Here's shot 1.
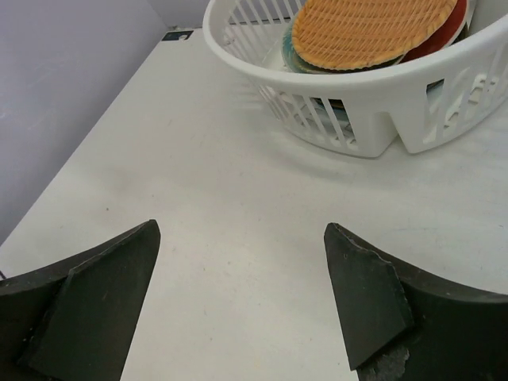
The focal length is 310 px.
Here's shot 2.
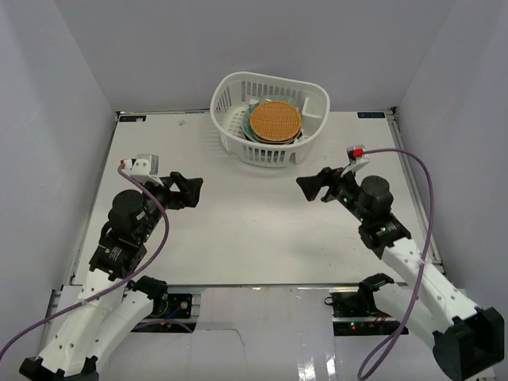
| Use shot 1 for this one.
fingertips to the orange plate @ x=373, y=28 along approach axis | 266 mm |
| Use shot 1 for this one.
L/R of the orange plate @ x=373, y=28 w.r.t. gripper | Right |
